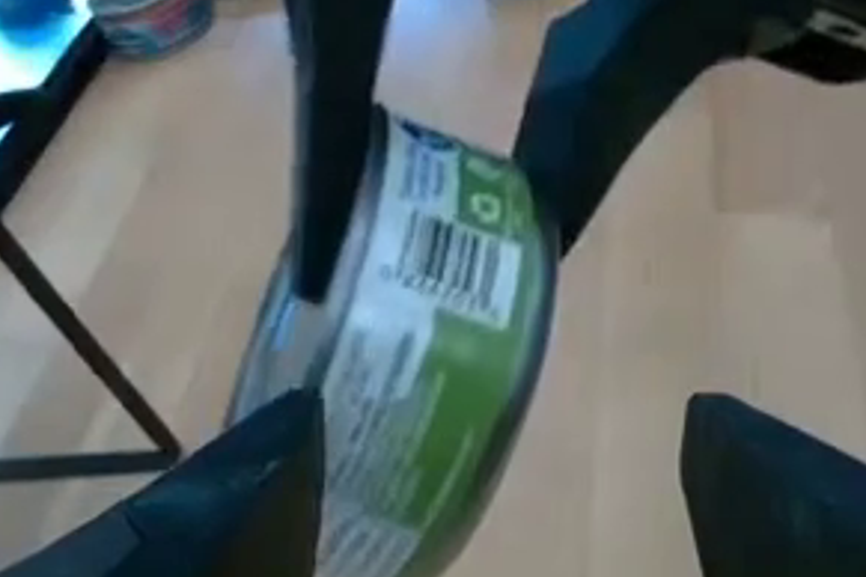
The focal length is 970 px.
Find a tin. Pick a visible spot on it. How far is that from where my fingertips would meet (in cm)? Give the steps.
Where the fingertips would meet: pixel (505, 445), depth: about 11.0 cm
Tin: pixel (415, 361), depth: about 14.9 cm
Forward = object depth - fingertip depth = 14.9 - 11.0 = 3.9 cm
Right of the fingertips: about -1.0 cm
Down from the fingertips: about -0.6 cm
Straight-line distance = sqrt(forward^2 + right^2 + down^2) = sqrt(3.9^2 + (-1.0)^2 + (-0.6)^2) = 4.1 cm
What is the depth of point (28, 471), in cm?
43.8
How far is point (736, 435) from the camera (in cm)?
9.4
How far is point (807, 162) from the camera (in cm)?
42.8
